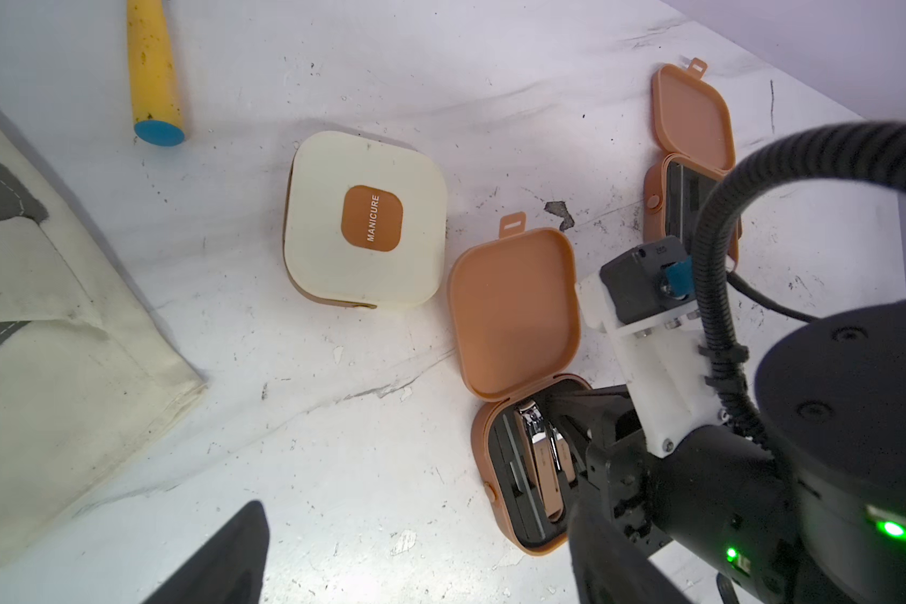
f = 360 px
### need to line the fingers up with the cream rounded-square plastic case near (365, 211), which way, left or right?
left

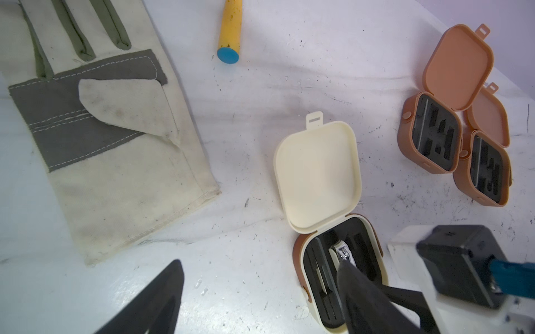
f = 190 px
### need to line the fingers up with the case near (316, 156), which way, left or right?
right

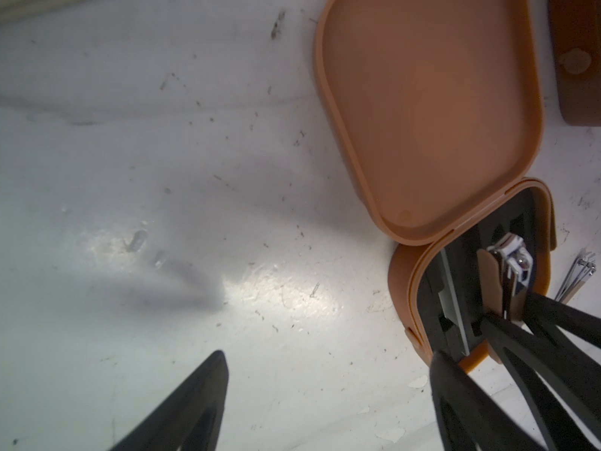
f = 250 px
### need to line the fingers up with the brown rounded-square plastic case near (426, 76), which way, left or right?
right

